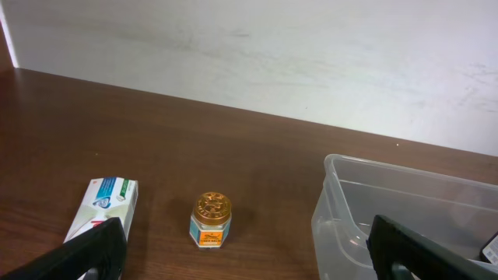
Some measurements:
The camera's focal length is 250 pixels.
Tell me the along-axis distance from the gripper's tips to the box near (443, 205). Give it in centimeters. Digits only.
17.8
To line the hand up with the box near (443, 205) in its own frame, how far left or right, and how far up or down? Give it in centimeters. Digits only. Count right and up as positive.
(24.5, -14.1)
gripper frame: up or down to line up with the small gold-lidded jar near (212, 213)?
down
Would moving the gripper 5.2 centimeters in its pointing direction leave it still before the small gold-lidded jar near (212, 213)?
yes
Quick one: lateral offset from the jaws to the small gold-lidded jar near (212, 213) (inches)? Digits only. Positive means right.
-1.5
